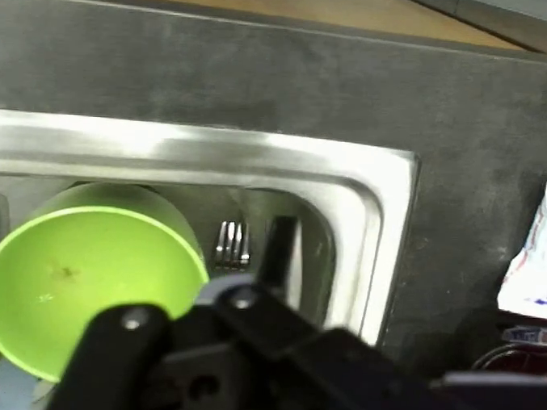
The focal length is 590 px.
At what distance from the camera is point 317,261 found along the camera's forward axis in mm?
389

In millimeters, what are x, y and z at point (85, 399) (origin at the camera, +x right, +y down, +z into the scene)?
(-27, 28, 92)

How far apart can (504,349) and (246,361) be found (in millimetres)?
297

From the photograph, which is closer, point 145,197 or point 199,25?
point 199,25

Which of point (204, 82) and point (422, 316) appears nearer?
point (204, 82)

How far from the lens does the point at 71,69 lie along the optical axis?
304 mm

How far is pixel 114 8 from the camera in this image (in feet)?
0.96

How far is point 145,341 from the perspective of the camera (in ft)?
0.34

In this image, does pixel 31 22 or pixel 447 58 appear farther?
pixel 447 58

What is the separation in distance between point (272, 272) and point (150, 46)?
0.21m

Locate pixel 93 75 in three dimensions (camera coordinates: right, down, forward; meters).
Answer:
(-0.088, -0.065, 0.307)

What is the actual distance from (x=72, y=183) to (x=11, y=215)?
53 mm

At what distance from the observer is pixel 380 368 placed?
8.7 cm

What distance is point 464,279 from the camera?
390 millimetres

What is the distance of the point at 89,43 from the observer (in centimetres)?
30.0

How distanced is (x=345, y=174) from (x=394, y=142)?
0.114 feet

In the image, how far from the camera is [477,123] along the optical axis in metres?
0.34
